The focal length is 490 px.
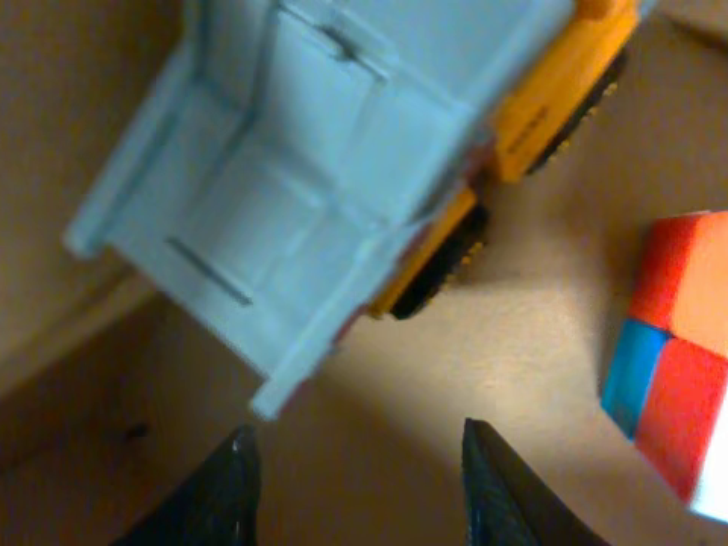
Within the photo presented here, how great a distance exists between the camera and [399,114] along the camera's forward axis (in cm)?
6.0

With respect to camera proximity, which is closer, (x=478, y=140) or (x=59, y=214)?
(x=478, y=140)

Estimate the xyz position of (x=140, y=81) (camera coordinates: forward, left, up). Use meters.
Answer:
(0.081, 0.038, 0.033)

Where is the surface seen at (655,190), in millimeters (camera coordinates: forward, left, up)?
(123, -72, 20)

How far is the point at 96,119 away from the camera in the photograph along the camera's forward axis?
0.079m

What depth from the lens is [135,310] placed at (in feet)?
0.435

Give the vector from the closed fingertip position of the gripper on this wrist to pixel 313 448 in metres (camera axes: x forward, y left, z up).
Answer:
(0.049, 0.011, -0.017)

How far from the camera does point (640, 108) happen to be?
12.3 cm

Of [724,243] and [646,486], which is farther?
[646,486]

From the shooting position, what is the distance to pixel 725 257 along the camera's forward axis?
8.6 centimetres

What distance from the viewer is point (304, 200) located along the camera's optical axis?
0.074 metres

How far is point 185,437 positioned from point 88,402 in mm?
30

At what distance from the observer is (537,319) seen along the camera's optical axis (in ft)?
0.428

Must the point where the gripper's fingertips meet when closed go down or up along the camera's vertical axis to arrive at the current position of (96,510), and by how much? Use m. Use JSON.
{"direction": "down", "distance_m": 0.030}

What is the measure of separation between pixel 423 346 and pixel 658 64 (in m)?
0.091

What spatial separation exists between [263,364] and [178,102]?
0.141ft

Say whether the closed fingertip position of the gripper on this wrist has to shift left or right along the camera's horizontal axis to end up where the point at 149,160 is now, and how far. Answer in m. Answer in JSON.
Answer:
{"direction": "left", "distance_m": 0.031}

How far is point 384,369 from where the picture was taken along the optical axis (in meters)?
0.139

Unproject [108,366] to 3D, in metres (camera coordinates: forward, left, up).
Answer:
(0.138, 0.073, -0.027)

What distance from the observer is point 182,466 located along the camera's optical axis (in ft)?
0.499

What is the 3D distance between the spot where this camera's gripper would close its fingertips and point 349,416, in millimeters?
47

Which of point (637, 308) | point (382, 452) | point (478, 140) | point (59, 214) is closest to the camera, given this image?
point (478, 140)

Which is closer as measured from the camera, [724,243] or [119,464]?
[724,243]

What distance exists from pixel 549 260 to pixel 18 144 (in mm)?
116

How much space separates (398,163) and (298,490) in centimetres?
11.6

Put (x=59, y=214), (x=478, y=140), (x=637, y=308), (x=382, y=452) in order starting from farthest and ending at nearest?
(x=382, y=452) → (x=637, y=308) → (x=59, y=214) → (x=478, y=140)

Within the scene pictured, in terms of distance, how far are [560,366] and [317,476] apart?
7.6 cm
